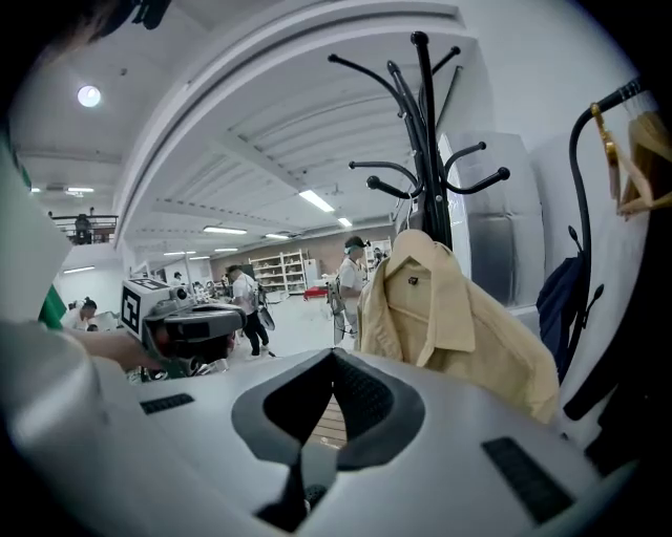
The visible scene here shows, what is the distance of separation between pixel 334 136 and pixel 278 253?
12.657 feet

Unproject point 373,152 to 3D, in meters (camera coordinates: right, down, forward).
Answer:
(0.525, -1.662, 1.896)

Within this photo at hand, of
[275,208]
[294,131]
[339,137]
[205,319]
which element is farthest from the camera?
[275,208]

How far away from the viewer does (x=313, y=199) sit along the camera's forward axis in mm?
2533

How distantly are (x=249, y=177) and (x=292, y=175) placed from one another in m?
0.671

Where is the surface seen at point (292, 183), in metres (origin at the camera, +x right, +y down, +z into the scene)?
(-0.677, -1.367, 2.239)

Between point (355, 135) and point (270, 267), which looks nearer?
point (355, 135)

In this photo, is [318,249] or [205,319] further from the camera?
[318,249]

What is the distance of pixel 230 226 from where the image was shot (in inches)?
137.70

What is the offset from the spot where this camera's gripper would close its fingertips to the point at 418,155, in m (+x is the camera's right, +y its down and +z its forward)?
(0.164, -0.272, 0.137)

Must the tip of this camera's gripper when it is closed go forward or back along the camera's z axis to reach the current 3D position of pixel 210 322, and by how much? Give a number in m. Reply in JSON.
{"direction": "forward", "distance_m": 0.046}

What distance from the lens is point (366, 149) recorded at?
1808 mm

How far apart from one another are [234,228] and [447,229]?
4373 millimetres

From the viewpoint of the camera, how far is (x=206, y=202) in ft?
7.956

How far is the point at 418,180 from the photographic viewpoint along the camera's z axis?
25.8cm

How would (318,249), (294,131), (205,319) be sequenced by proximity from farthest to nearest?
1. (318,249)
2. (294,131)
3. (205,319)

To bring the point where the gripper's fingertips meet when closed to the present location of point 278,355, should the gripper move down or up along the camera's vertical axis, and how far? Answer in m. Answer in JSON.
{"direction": "down", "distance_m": 1.417}

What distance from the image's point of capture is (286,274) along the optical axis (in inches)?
191.02

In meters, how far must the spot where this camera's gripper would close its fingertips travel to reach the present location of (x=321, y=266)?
4.659

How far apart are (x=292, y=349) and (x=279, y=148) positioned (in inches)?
121.52

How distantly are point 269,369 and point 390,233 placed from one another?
4.926 m

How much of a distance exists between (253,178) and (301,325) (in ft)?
10.327

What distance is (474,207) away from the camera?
16.18 inches

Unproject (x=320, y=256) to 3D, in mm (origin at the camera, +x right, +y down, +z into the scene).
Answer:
(-454, -425, 4713)

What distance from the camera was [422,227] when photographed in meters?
0.267

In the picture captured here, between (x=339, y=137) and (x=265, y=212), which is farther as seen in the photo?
(x=265, y=212)

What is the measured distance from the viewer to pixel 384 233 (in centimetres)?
457.2
